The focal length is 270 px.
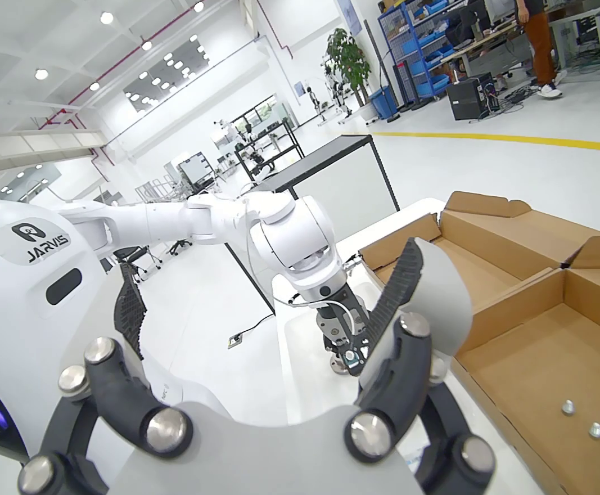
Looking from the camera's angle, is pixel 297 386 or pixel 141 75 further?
pixel 141 75

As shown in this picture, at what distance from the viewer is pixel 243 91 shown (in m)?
5.917

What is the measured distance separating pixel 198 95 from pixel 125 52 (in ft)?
5.433

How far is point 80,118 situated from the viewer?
5.544 m

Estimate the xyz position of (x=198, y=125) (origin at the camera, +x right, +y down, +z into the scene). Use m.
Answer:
(-2.359, -2.769, 5.933)

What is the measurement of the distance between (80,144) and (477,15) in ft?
24.283

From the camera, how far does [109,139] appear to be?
5.765 metres

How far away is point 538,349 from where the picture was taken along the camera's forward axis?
0.398 m

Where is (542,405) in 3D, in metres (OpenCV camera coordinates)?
(0.302, 0.196, 0.339)

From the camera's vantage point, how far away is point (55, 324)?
29.0 centimetres

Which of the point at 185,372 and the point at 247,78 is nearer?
the point at 185,372

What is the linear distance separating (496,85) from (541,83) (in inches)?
24.66

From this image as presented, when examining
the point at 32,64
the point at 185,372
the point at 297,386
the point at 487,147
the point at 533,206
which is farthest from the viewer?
the point at 32,64

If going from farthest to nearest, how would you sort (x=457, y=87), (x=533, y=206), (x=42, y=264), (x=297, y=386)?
(x=457, y=87) > (x=533, y=206) > (x=297, y=386) > (x=42, y=264)

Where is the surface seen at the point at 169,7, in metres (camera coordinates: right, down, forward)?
(-2.507, -4.622, 4.793)

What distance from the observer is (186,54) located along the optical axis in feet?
18.401

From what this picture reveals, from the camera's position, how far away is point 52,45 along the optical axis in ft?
12.354

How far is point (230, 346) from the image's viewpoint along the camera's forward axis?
6.233 ft

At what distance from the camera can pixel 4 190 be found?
16.750 feet

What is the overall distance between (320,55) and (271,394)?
21.541ft

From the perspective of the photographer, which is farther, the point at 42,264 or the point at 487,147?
the point at 487,147

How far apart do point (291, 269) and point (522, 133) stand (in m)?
3.027

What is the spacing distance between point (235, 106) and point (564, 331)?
22.130 ft
